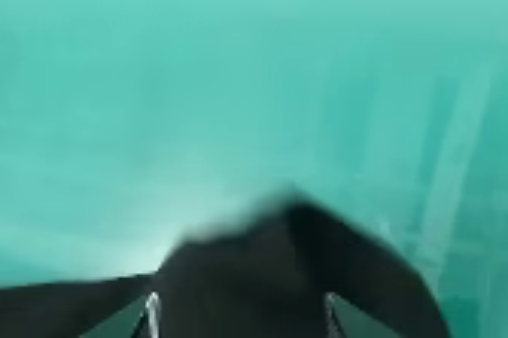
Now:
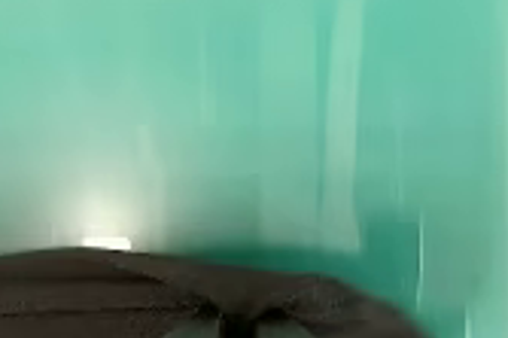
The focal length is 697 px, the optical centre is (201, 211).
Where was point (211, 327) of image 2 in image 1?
on the gripper
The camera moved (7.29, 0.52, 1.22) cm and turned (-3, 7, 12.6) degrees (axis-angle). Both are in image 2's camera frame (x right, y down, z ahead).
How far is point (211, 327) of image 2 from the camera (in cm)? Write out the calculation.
Match in image 1: it moves with the camera, so can't triangulate
Depth ≈ 14.6 cm
